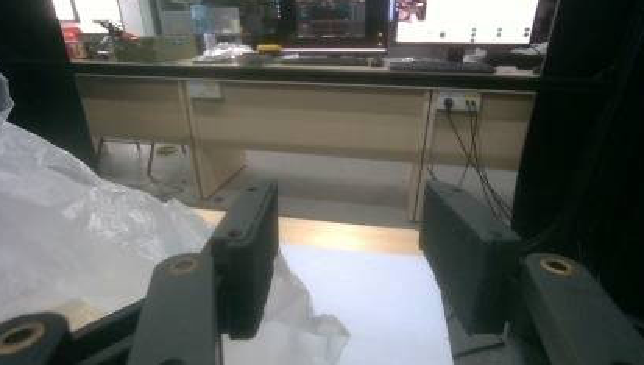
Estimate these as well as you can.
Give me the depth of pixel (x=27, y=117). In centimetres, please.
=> roughly 121.3cm
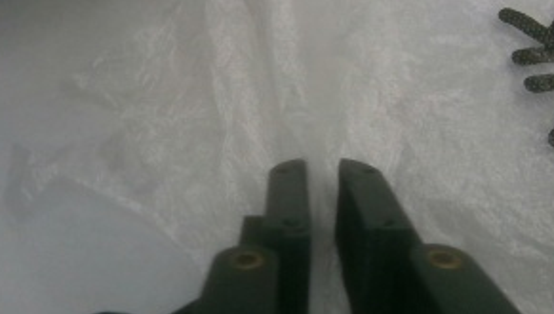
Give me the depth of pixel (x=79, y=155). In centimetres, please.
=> roughly 12.5cm
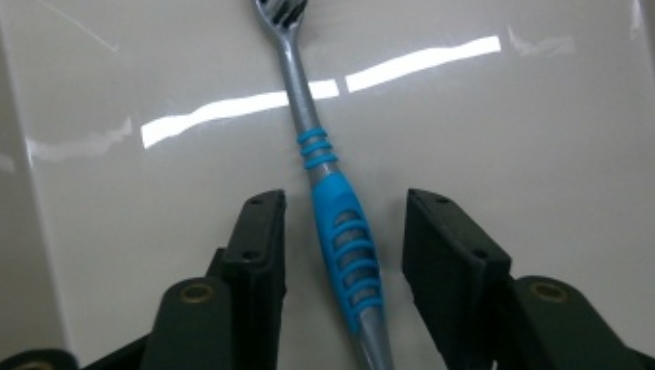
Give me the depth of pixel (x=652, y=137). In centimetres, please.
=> roughly 11.6cm
